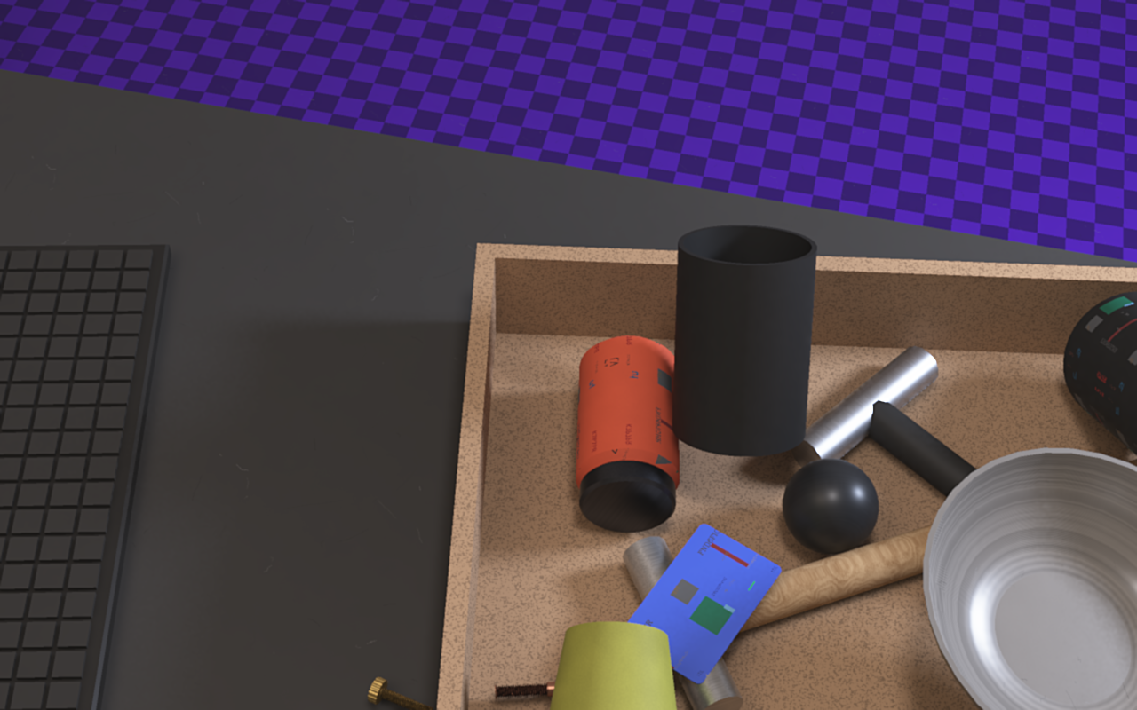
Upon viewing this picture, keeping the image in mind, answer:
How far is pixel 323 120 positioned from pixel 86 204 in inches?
40.68

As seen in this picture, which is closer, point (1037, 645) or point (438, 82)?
point (1037, 645)

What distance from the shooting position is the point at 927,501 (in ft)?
3.398

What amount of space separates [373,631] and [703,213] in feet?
1.301

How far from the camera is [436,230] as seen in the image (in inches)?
46.31

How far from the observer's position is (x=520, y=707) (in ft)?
3.083

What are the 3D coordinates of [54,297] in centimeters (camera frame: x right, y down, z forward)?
(-33.3, -3.7, 110.5)

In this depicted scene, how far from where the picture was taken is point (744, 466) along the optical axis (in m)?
1.049

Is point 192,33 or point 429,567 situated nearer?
point 429,567

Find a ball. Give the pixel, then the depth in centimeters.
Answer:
(830,506), 96.7 centimeters

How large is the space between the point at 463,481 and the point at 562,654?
118 millimetres

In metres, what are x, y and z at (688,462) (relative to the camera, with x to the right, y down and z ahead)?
(0.074, 0.066, 1.050)

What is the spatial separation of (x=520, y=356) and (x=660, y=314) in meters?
0.094

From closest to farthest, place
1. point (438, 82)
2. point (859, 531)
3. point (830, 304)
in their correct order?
point (859, 531) → point (830, 304) → point (438, 82)

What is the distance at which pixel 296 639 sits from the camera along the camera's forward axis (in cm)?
96.7

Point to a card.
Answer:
(706,599)

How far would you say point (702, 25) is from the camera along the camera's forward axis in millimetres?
2339

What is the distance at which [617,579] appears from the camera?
994 mm

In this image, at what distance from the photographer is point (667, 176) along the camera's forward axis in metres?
2.147
